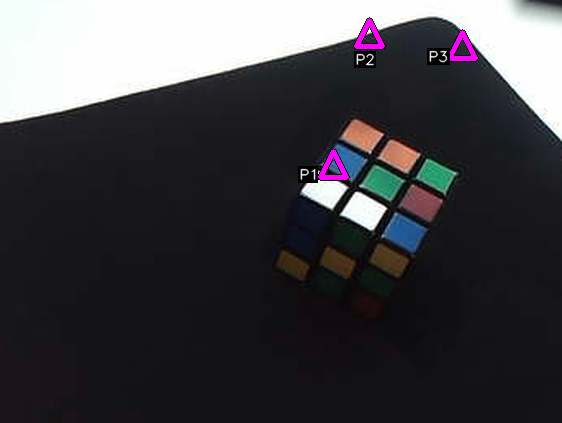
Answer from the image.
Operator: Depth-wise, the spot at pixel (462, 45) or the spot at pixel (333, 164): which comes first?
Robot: the spot at pixel (333, 164)
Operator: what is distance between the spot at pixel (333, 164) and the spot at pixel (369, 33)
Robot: around 17.8 cm
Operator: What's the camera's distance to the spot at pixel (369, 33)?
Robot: around 47.1 cm
